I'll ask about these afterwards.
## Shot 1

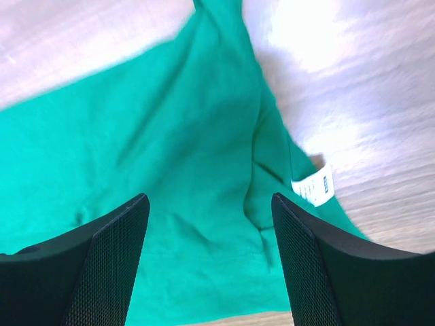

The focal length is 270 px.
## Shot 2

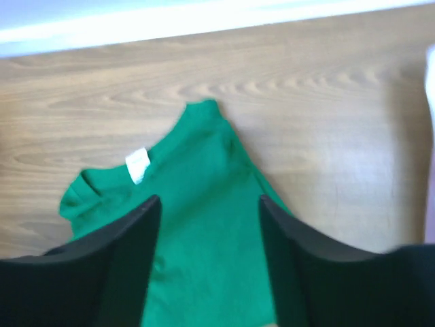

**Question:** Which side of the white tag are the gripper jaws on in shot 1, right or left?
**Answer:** left

